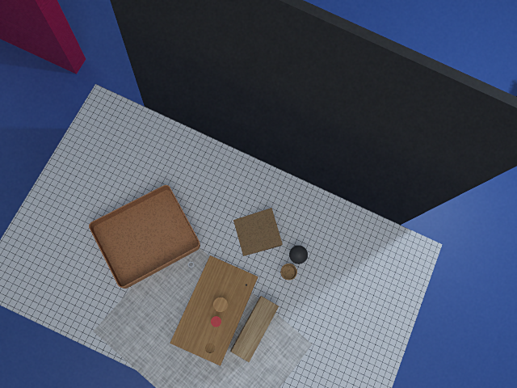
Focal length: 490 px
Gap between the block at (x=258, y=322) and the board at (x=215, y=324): 7 mm
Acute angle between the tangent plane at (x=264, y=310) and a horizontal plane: 0 degrees
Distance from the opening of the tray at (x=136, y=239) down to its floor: 35 mm
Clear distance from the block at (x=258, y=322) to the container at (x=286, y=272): 60 mm
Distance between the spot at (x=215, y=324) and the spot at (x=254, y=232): 223 mm
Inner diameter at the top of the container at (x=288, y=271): 34 mm
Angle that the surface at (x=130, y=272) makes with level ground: 0 degrees
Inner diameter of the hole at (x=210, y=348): 21 mm
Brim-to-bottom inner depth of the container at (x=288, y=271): 15 mm
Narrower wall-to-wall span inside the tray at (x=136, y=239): 157 mm
